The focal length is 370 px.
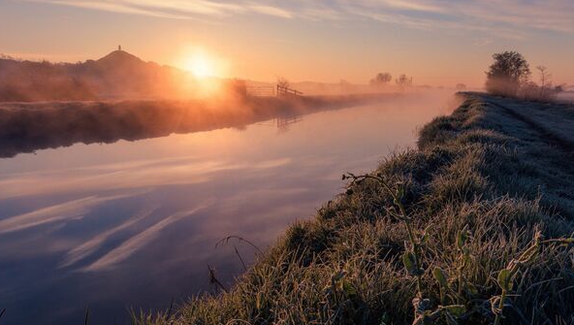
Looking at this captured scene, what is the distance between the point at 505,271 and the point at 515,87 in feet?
224

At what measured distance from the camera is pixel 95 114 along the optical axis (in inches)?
927

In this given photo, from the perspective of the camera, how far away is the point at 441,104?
202ft

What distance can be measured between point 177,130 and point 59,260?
1864 centimetres

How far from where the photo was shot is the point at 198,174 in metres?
12.9

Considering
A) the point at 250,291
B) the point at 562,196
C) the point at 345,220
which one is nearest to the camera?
the point at 250,291

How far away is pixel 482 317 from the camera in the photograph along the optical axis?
7.05 ft

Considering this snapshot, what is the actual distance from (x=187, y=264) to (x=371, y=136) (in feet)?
62.8

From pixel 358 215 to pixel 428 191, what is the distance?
1.31 metres

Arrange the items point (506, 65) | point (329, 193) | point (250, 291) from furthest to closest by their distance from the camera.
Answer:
point (506, 65) → point (329, 193) → point (250, 291)

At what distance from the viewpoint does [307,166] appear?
14401 mm

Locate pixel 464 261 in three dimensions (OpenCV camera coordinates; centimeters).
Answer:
(109, 61, 224)

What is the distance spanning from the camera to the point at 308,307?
2.48m

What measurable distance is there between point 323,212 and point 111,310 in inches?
131

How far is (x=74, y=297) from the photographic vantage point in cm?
558

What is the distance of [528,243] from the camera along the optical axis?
301 centimetres

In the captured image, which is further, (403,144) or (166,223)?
(403,144)

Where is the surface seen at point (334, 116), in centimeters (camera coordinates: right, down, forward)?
(537, -507, 4117)

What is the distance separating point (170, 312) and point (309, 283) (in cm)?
291

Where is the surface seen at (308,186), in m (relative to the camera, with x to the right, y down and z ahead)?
(0.68, 0.74, 11.37)

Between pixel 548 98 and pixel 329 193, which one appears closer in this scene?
pixel 329 193

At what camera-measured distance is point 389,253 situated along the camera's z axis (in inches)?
148

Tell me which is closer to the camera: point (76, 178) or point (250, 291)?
point (250, 291)
